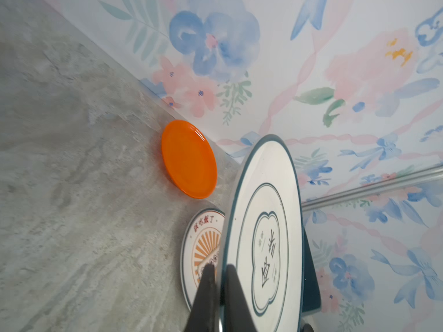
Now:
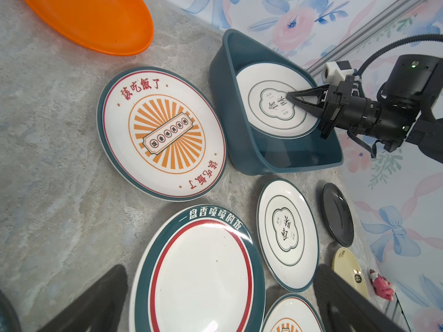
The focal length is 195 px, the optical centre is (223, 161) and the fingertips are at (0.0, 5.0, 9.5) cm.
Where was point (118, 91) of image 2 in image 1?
[193, 225]
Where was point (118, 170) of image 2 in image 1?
[186, 298]
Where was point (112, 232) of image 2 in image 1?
out of view
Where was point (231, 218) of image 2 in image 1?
out of view
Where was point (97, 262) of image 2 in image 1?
out of view
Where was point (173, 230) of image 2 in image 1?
out of view
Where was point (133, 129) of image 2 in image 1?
[194, 257]
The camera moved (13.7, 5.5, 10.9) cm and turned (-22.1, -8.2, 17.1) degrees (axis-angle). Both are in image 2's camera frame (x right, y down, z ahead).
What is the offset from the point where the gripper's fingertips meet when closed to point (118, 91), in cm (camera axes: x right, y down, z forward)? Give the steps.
In image 1: (193, 225)
Lens distortion: small
Without the rotation = (193, 225) rotated by (22.1, 8.2, -17.1) degrees = (230, 150)
Disparity in x = 230 - 118 = 112 px
Pixels from centre = 230 - 223 = 7 px
Depth = (focal length * move right - pixels from centre * move ahead) / disparity = (195 * 13.7 - 7 * 10.9) / 112 = (2671.5 - 76.3) / 112 = 2595.2 / 112 = 23.2 cm
Right of the camera ≈ -12.5 cm
Down from the camera ≈ -7.9 cm
From the fingertips = (right, down, depth) - fingertips = (-12.5, -7.9, 23.2) - (0.0, 5.0, 9.5) = (-12.5, -12.9, 13.7) cm
Would closing now pinch that exact spot? no
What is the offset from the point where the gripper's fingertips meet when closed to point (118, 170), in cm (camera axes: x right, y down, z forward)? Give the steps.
In image 1: (186, 298)
Lens distortion: small
Without the rotation = (186, 298) rotated by (22.1, 8.2, -17.1) degrees = (243, 206)
Disparity in x = 243 - 118 = 125 px
Pixels from centre = 243 - 223 = 20 px
Depth = (focal length * move right - pixels from centre * move ahead) / disparity = (195 * 13.7 - 20 * 10.9) / 125 = (2671.5 - 218) / 125 = 2453.5 / 125 = 19.6 cm
Right of the camera = (x - centre x) * depth / focal length = (118 - 223) * 19.6 / 195 = -10.6 cm
Down from the camera = (y - centre y) * depth / focal length = (170 - 161) * 19.6 / 195 = 0.9 cm
From the fingertips = (right, down, depth) - fingertips = (-10.6, 0.9, 19.6) - (0.0, 5.0, 9.5) = (-10.6, -4.1, 10.1) cm
Would closing now pinch that exact spot? no
